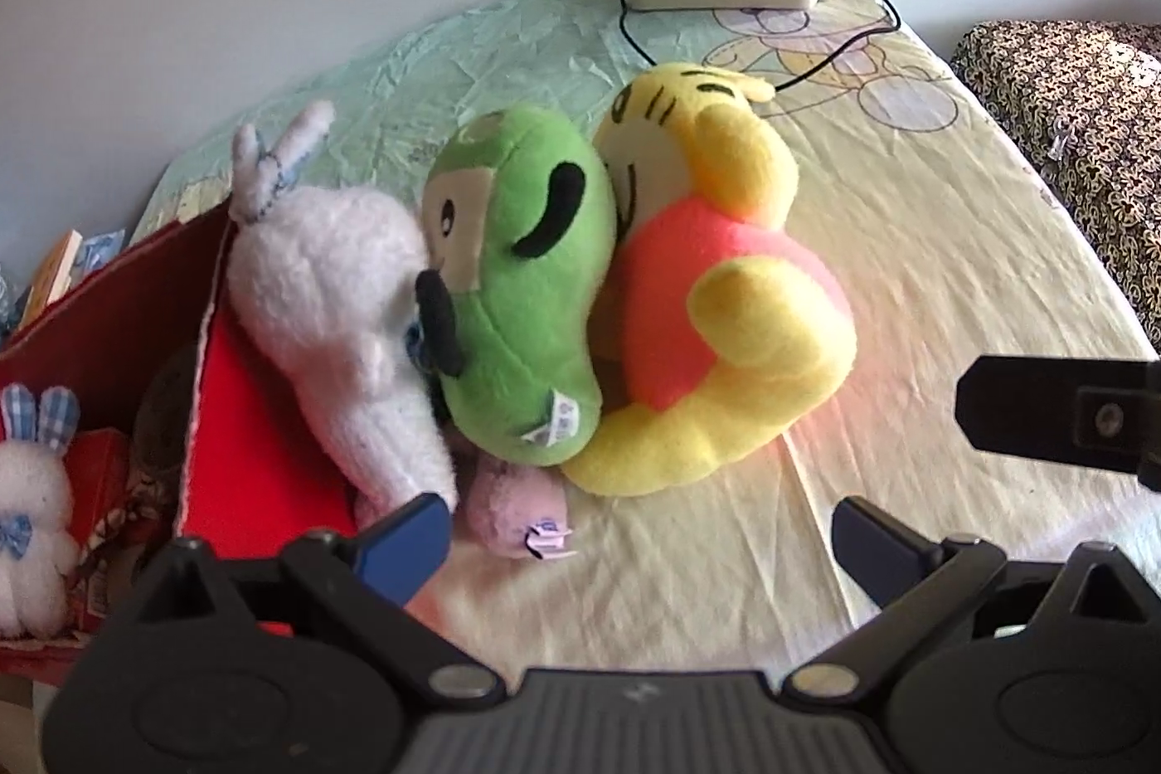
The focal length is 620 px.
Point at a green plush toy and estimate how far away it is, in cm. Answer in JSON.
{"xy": [518, 220], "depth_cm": 19.5}
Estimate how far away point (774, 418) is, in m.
0.216
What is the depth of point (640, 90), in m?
0.238
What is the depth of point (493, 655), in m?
0.225
